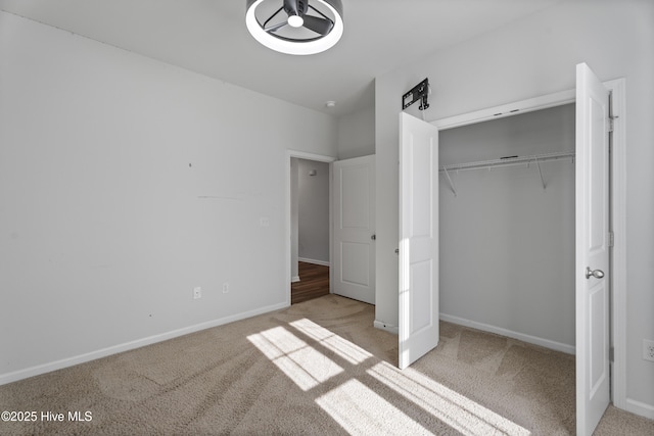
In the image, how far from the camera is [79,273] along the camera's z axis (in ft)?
8.50

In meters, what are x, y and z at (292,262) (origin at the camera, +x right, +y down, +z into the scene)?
(-0.64, 0.84, 5.72)

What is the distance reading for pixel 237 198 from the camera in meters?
3.63

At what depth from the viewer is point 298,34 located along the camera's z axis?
2.57 metres

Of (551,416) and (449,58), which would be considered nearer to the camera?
(551,416)

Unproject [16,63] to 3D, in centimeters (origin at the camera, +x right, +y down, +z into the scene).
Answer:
(-235, -117, 233)

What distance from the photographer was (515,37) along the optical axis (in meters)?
2.39

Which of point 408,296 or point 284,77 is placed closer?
point 408,296

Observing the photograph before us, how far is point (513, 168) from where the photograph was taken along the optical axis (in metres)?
3.05

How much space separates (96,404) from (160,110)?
2511mm

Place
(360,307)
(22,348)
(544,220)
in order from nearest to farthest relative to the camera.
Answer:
1. (22,348)
2. (544,220)
3. (360,307)

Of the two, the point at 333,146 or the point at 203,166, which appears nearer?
the point at 203,166

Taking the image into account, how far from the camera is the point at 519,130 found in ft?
9.89

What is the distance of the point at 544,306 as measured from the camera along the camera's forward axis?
288cm

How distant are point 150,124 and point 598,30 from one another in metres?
3.65

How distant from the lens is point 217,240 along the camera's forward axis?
3.46 meters

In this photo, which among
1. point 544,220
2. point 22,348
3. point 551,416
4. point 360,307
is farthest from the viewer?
point 360,307

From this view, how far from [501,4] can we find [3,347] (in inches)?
174

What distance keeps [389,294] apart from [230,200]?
2089mm

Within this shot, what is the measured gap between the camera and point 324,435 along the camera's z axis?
1724mm

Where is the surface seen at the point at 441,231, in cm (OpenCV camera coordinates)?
(135, 16, 361)

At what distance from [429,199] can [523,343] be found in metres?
1.68

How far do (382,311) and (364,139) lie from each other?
2.40m
